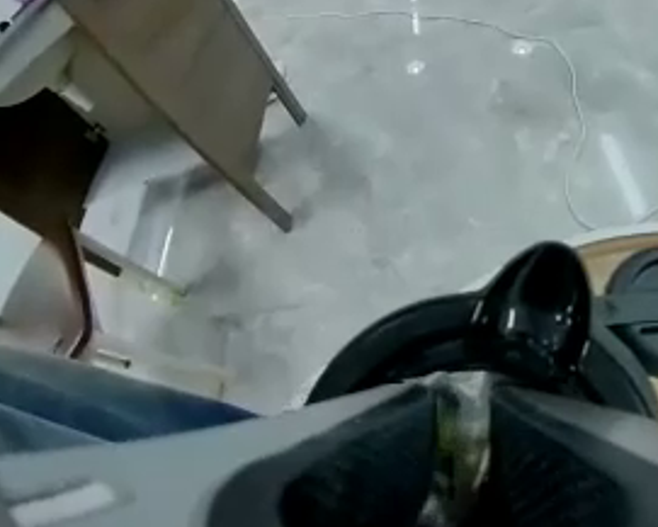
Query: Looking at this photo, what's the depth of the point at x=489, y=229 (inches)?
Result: approx. 30.8 in
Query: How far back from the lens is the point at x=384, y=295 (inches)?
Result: approx. 33.7 in
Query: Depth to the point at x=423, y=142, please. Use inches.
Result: approx. 38.1 in
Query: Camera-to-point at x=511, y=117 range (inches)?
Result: approx. 33.8 in
